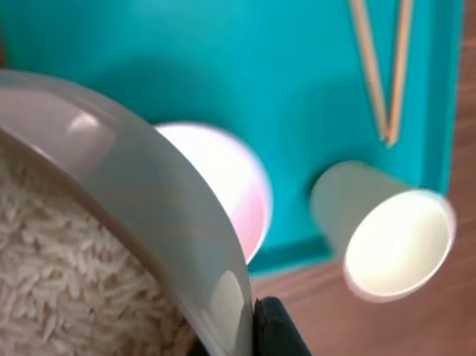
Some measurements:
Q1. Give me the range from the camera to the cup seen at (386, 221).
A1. 27.6 centimetres

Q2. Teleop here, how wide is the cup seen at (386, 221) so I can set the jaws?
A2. 7.4 centimetres

